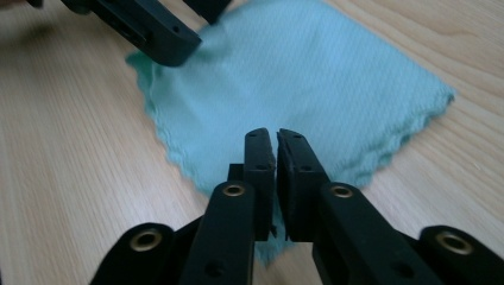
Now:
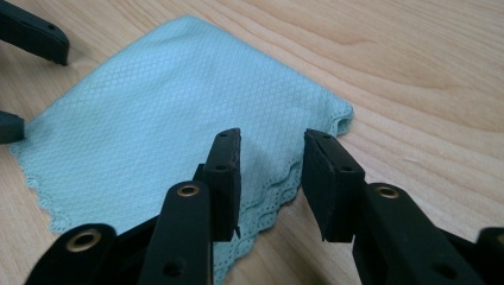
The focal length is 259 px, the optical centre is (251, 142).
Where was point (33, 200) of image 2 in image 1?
[151, 132]
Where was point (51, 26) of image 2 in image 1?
moved
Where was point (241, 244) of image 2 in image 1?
hidden
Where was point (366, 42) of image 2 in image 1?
[467, 34]
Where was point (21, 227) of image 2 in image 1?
[143, 153]
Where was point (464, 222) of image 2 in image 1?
out of view
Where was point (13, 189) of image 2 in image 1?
[134, 121]
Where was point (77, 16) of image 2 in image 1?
out of view
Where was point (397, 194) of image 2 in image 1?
on the gripper
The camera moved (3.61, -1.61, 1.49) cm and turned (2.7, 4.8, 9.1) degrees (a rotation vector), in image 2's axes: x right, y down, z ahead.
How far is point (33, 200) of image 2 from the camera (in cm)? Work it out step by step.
In image 1: (151, 132)
Lens distortion: small
With the camera's turn undone = (151, 132) rotated by (-2.7, -4.8, -9.1) degrees = (126, 162)
Shift in x = 126 - 33 = 93 px
Pixels from centre = 126 - 251 = -125 px
Depth = (focal length * move right - pixels from centre * move ahead) / shift = (259 * 3.61 - (-125) * 1.49) / 93 = (934.99 - (-186.25)) / 93 = 1121.24 / 93 = 12.1 cm
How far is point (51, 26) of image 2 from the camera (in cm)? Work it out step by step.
In image 1: it moved, so can't triangulate
Depth by eye: about 14.8 cm
